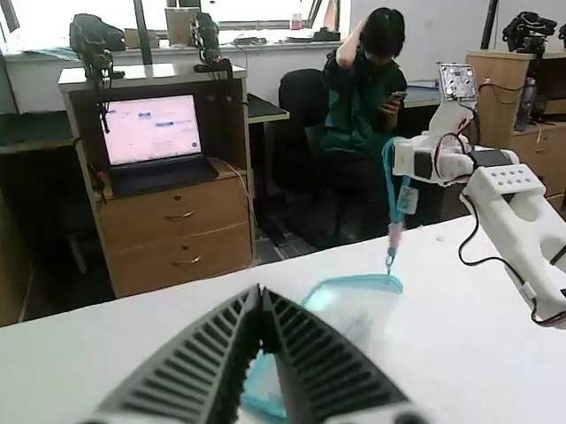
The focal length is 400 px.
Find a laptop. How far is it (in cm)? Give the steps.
Location: (152, 132)
Edge pixels: (107, 151), (199, 134)
Apparent span = sqrt((199 - 107)^2 + (151 - 134)^2) = 94 px
True span: about 36.1 cm
Depth = focal length * true span / apparent span = 400 * 36.1 / 94 = 153.6 cm
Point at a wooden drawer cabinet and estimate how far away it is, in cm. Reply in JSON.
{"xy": [178, 243], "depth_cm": 154.1}
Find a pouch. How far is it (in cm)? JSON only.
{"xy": [358, 309], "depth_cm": 58.7}
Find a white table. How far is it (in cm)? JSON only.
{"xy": [116, 345], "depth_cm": 54.4}
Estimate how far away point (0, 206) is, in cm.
148.4
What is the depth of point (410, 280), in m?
0.648
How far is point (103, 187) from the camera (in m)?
1.421
